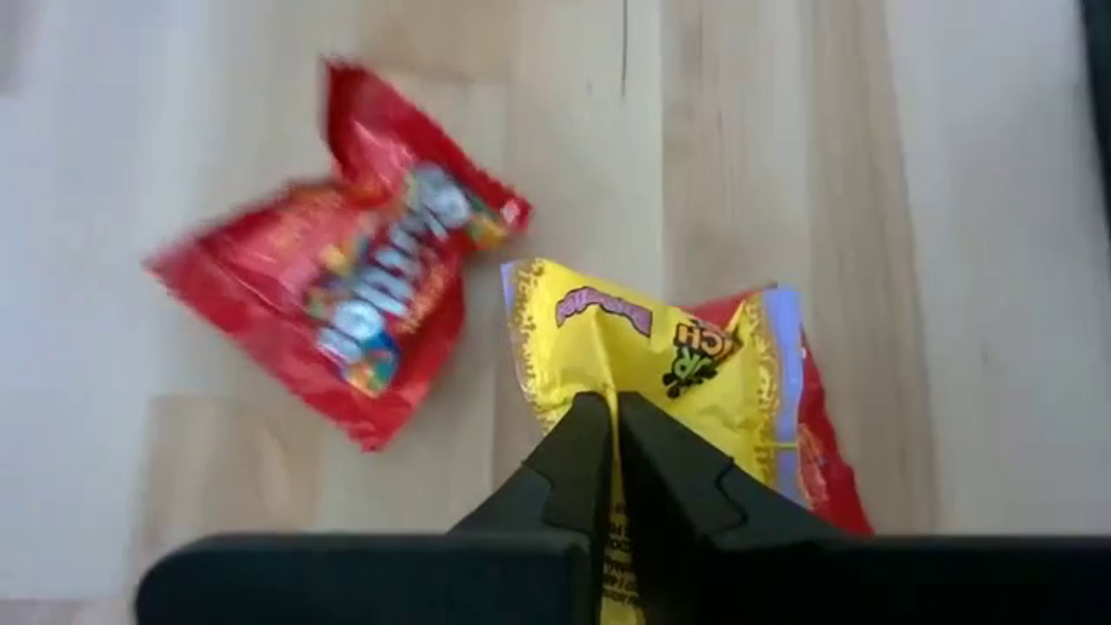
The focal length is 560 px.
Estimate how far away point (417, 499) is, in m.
0.145
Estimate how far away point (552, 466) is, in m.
0.074
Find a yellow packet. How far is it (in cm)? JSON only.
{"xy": [603, 341], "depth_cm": 11.0}
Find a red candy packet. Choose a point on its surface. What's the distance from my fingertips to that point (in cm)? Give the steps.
Where the fingertips would meet: at (612, 416), depth ≈ 11.0 cm
Red candy packet: at (322, 276), depth ≈ 13.4 cm
Ahead = object depth - fingertip depth = 13.4 - 11.0 = 2.4 cm
Right of the fingertips ≈ -6.7 cm
Down from the fingertips ≈ -2.9 cm
Distance = √(ahead² + right² + down²) = √(2.4² + (-6.7)² + (-2.9)²) = 7.7 cm
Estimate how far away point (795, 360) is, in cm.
12.1
